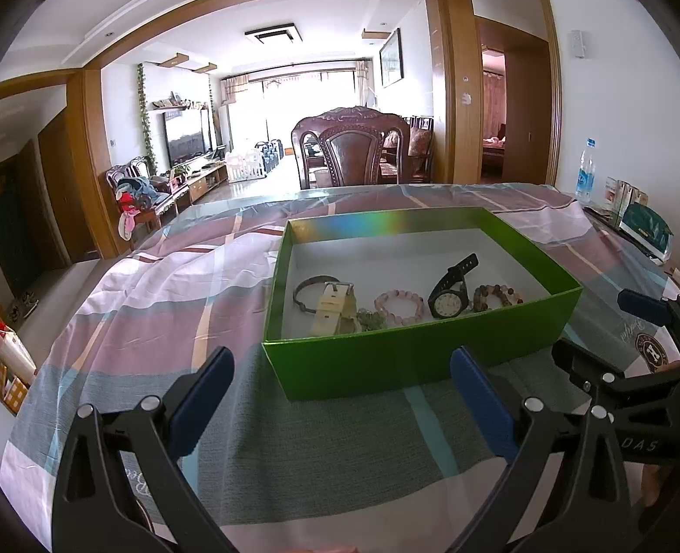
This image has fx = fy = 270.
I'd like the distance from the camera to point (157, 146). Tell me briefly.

Roughly 288.3cm.

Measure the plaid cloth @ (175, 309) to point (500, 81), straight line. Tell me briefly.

roughly 656.1cm

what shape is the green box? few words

Rectangular with an open top

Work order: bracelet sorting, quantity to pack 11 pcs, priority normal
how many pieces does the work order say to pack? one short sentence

The work order says to pack 11 pcs.

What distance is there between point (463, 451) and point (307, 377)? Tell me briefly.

12.8cm

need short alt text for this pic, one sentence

An open green box holds bracelets and a watch with a black strap.

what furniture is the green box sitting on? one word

Table

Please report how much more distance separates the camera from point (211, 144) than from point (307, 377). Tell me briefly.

By about 423.9cm.

